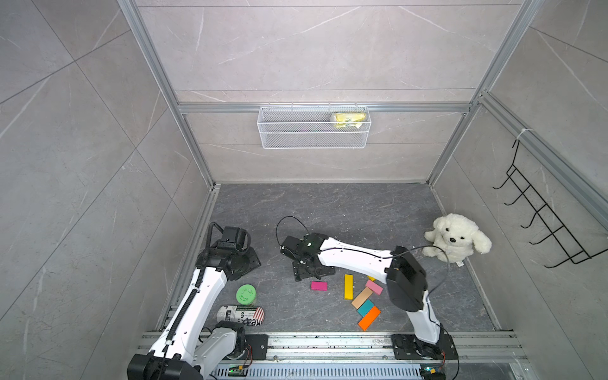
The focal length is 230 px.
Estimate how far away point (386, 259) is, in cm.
51.4
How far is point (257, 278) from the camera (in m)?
0.91
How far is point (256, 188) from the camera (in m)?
1.21
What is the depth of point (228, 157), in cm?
115.1
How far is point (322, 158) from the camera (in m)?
1.15
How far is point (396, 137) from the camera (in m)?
1.06
